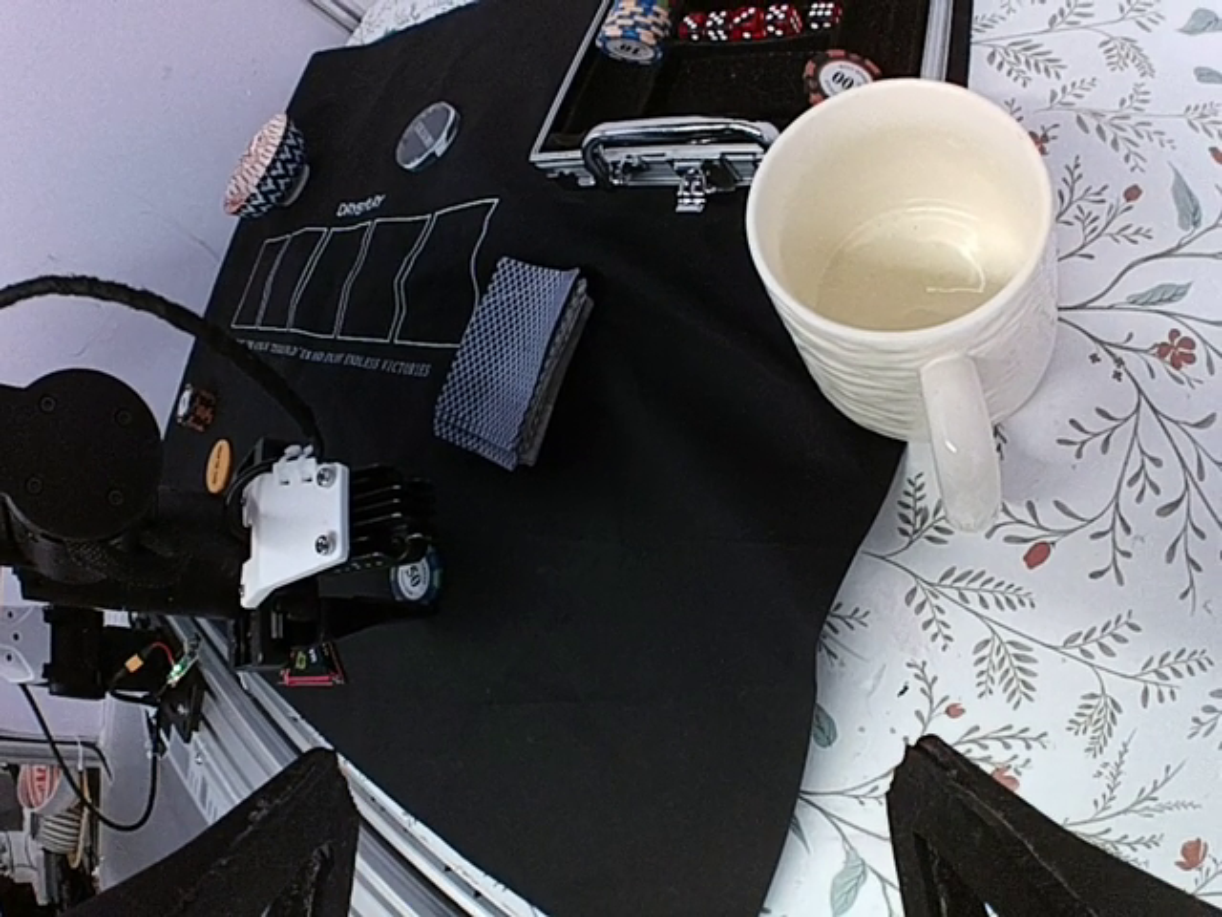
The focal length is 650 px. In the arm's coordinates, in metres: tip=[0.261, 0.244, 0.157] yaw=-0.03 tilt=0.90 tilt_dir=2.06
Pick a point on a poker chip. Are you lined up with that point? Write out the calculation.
Poker chip: pixel (833, 71)
Spot straight below the gripper: (841, 703)
Error right in the image ~ 0.044 m
Error up in the image ~ 0.256 m
Image right, in the arm's axes = (cos(yaw), sin(yaw)) = (cos(-0.03), sin(-0.03)) = (1.000, -0.030)
Image up, in the arm's axes = (-sin(yaw), cos(yaw)) = (0.030, 1.000)
Move = error right * image right + error up * image up = 0.044 * (1.000, -0.030) + 0.256 * (0.030, 1.000) = (0.052, 0.255) m
New position = tip + move = (0.261, 0.244) + (0.052, 0.255) = (0.313, 0.499) m
Length of the move = sqrt(0.052**2 + 0.255**2) = 0.260 m
Lined up (within 0.02 m)? 0.260 >= 0.02, so no
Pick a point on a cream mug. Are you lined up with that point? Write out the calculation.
Cream mug: pixel (902, 243)
Spot straight below the gripper: (841, 703)
Error right in the image ~ 0.049 m
Error up in the image ~ 0.165 m
Image right, in the arm's axes = (cos(yaw), sin(yaw)) = (cos(-0.03), sin(-0.03)) = (1.000, -0.030)
Image up, in the arm's axes = (-sin(yaw), cos(yaw)) = (0.030, 1.000)
Move = error right * image right + error up * image up = 0.049 * (1.000, -0.030) + 0.165 * (0.030, 1.000) = (0.054, 0.164) m
New position = tip + move = (0.261, 0.244) + (0.054, 0.164) = (0.315, 0.408) m
Length of the move = sqrt(0.054**2 + 0.164**2) = 0.173 m
Lined up (within 0.02 m)? 0.173 >= 0.02, so no
